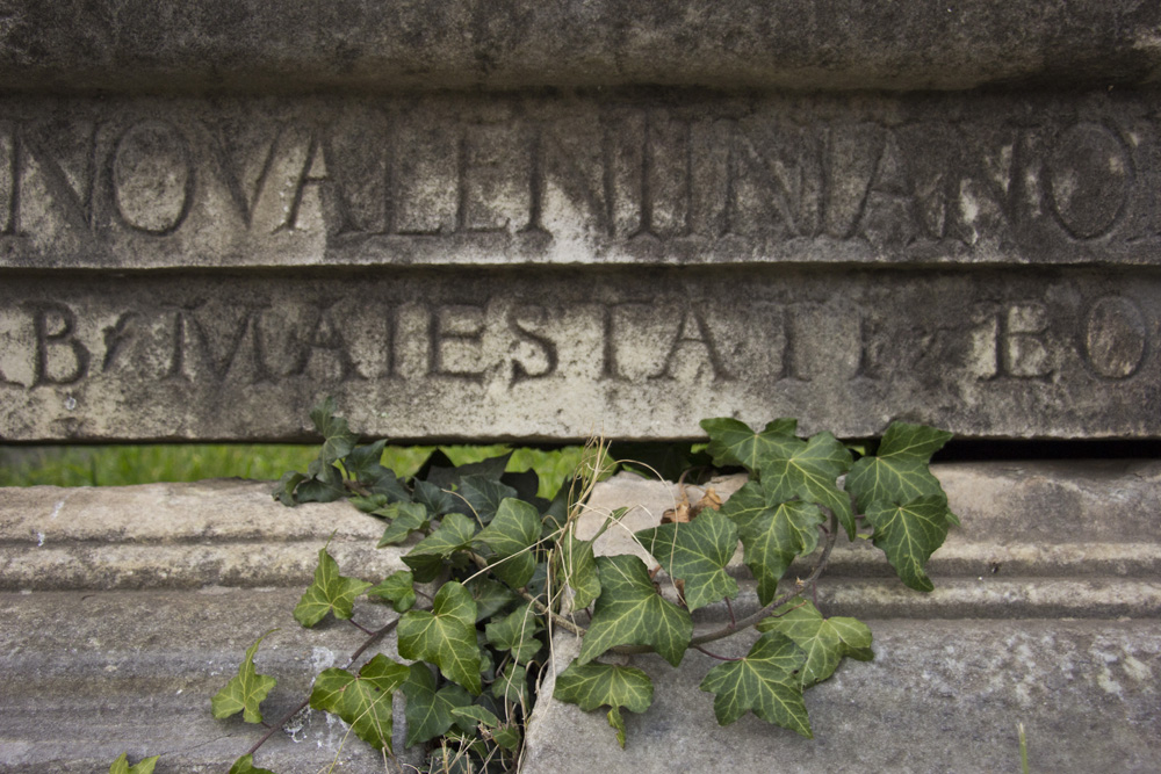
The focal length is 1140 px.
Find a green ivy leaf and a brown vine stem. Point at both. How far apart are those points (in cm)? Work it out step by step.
Green ivy leaf: at (762, 685), depth ~ 64.0 cm
Brown vine stem: at (763, 610), depth ~ 69.0 cm
Offset across the image ~ 3.3 cm
Depth offset = 69.0 - 64.0 = 5.0 cm
Straight-line distance = sqrt(offset across the image**2 + depth offset**2) = sqrt(3.3**2 + 5.0**2) = 6.0 cm
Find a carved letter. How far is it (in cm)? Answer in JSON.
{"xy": [152, 178], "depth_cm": 80.4}
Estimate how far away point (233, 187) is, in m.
0.81
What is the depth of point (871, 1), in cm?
73.8
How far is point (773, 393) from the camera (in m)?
0.82
